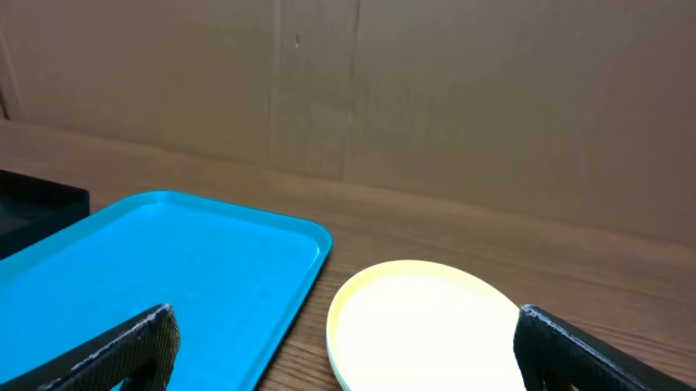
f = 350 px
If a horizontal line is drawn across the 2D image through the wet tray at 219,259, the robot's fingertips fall below it.
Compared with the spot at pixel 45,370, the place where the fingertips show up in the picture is higher.
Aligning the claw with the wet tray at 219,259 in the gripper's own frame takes 149 mm left and 169 mm down.
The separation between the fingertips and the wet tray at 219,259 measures 351 mm.
